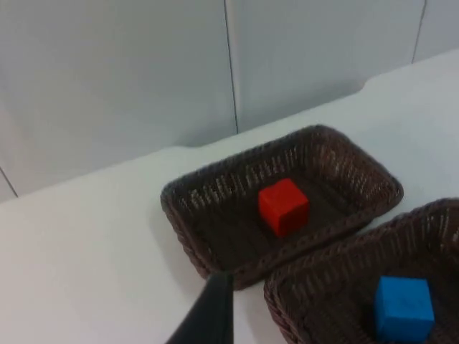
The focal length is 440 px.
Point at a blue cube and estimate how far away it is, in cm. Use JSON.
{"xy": [404, 312], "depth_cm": 46.0}
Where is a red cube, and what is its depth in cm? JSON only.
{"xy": [282, 203], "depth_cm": 57.5}
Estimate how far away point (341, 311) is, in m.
0.521
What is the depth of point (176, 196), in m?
0.616
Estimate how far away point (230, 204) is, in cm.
65.6
